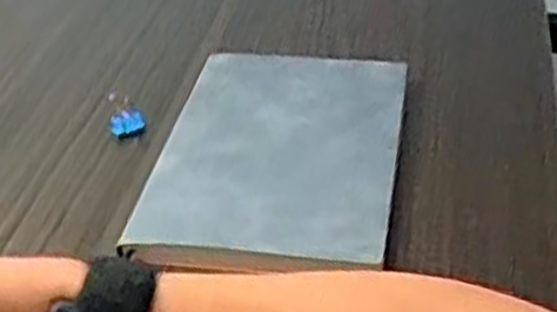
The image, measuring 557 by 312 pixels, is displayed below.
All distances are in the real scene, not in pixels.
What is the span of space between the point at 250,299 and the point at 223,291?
1.0 cm

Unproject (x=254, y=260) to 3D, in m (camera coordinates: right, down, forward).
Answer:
(-0.013, 0.056, 0.497)

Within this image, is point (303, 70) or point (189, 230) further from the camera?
point (303, 70)

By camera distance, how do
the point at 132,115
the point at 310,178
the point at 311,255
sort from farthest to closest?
the point at 132,115
the point at 310,178
the point at 311,255

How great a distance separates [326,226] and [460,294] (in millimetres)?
168

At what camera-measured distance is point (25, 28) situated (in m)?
1.769

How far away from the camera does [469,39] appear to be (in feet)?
3.476

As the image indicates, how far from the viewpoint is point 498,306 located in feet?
1.141

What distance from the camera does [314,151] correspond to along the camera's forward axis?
57.0cm

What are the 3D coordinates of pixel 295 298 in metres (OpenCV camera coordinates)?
(0.006, 0.051, 0.330)

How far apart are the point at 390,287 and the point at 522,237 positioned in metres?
0.249

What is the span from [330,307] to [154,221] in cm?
20.8

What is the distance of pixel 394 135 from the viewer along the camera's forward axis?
602 millimetres

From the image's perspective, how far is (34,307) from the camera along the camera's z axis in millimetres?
300

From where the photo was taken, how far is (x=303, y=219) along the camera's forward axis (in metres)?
0.514

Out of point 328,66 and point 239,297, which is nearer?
point 239,297

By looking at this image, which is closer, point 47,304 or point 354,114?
point 47,304

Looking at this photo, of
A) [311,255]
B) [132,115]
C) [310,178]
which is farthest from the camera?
[132,115]

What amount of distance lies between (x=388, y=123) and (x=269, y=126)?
0.080m

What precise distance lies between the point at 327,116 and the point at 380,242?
0.111 metres

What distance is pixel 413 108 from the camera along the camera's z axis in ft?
2.053

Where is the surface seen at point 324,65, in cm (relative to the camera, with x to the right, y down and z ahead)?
(3.2, -6.3, 63.8)

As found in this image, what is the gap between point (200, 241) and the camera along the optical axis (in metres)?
0.507
